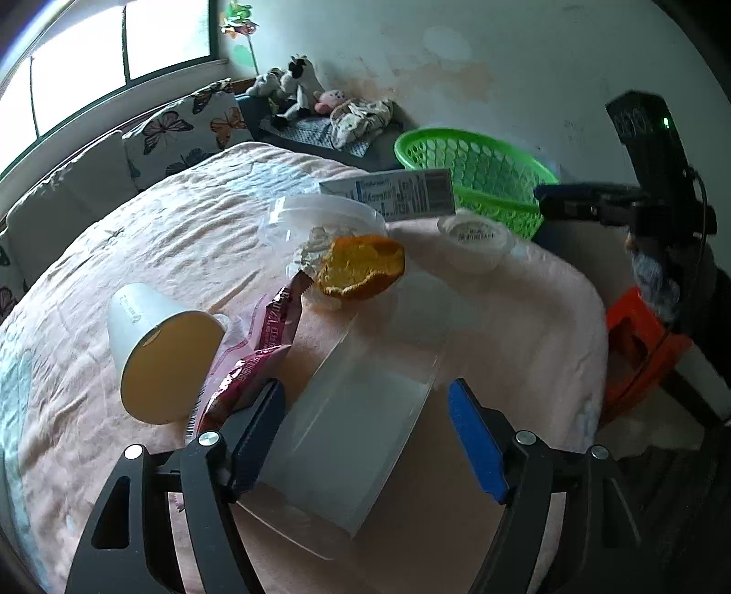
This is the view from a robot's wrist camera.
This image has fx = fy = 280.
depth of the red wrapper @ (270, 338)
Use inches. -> Depth: 4.9 in.
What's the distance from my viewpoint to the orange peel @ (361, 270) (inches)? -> The depth is 5.8 in.
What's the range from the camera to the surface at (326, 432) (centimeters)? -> Somewhere near 14.6 cm.
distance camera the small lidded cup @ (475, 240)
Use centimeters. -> Its depth is about 22.7 cm.
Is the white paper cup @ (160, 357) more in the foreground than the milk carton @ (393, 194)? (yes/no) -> Yes
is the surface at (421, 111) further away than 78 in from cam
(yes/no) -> No
